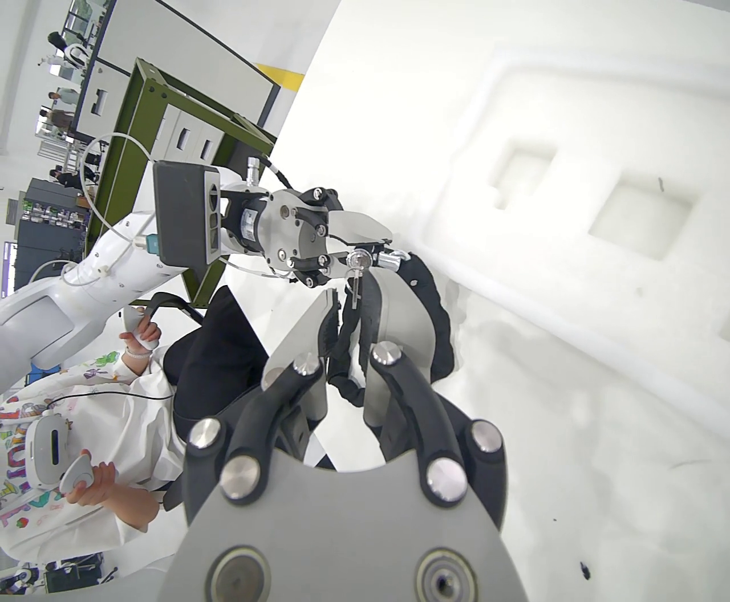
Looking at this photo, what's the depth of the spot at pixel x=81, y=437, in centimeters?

60.4 centimeters

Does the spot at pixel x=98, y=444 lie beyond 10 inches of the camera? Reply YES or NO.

YES

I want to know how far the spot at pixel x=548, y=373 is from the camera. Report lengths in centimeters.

22.5 centimeters

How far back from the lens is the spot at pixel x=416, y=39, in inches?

12.7 inches

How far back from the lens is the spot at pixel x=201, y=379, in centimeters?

57.9 centimeters

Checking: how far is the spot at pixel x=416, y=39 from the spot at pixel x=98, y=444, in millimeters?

1014 millimeters

